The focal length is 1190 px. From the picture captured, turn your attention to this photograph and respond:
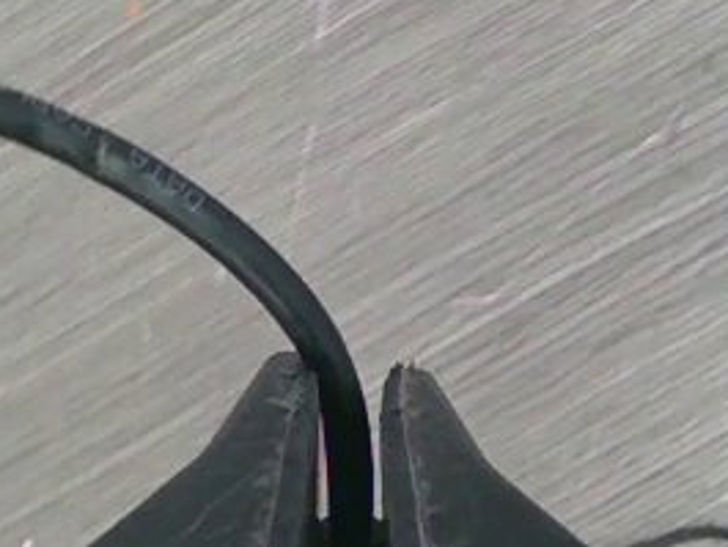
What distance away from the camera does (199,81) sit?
324 mm

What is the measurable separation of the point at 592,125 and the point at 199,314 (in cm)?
11.2

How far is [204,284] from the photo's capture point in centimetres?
31.2

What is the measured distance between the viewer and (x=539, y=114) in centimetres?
30.6

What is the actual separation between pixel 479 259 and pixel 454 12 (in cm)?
6.8

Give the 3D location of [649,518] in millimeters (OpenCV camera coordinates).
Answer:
(68, 58, 281)

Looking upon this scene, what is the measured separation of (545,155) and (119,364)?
123 mm

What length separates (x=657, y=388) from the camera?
28.6cm

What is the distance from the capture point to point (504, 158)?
11.99 inches

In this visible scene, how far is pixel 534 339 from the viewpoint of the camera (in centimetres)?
29.4

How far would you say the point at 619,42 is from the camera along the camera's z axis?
30.6cm

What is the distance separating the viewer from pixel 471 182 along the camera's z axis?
0.305 meters

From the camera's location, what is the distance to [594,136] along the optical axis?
30.2 cm

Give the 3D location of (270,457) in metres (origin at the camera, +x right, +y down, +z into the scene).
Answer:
(-0.008, 0.017, 0.109)

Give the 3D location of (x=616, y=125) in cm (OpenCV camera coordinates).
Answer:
(6.4, -3.8, 30.1)

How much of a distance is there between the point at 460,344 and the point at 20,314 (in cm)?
11.8
